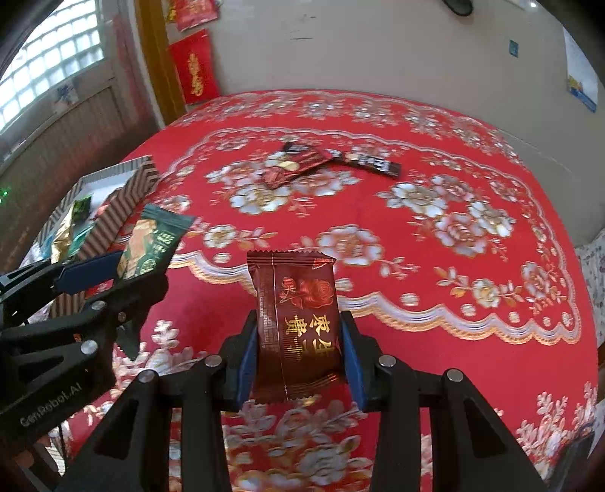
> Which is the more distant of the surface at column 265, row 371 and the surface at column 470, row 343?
The surface at column 470, row 343
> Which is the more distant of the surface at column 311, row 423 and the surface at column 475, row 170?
The surface at column 475, row 170
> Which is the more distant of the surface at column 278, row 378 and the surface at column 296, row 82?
The surface at column 296, row 82
